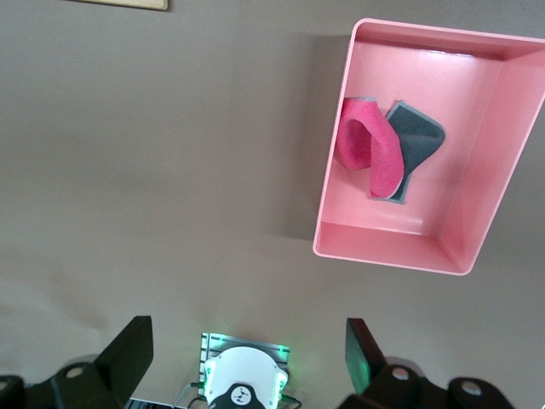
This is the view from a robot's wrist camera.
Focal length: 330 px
Question: Can you tell if the cloth at pixel (374, 158) is more than 60 cm away from the camera? Return a boolean.
Answer: false

Question: How far is the bin at pixel (383, 252) from the cloth at pixel (374, 158), in cm?
Answer: 15.6 cm

Question: Any idea how far the surface at (268, 128) is from the surface at (235, 299), in cm?
Answer: 35.4 cm

Question: So how far away from us is the bin at pixel (383, 252) in this picture, in cm?
Answer: 51.9 cm

